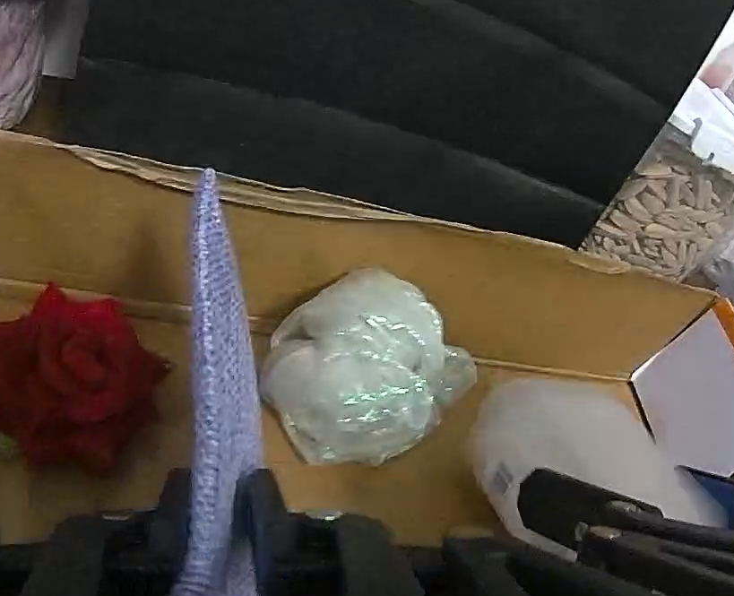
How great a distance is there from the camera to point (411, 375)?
0.21 metres

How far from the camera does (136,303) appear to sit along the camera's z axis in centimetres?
23.1

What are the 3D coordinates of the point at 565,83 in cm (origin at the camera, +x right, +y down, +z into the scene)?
(9.0, -9.2, 27.4)

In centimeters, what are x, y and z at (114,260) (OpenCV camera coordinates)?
(-8.6, -1.3, 21.6)

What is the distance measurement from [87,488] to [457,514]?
131 mm

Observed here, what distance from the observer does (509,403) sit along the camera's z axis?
0.24 meters

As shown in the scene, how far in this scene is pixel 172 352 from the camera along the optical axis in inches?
9.01

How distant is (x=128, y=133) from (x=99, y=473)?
0.15 m

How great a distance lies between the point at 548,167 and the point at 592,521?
188mm

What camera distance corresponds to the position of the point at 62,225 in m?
0.20

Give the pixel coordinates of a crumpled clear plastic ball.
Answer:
(365, 379)

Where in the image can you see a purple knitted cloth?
[221,348]

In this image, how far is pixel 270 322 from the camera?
0.24m

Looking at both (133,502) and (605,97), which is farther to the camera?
(605,97)

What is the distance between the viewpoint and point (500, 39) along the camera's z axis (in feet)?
0.85

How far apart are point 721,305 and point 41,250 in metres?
0.30

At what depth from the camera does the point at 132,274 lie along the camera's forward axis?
22.3 centimetres

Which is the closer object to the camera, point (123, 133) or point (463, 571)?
point (463, 571)
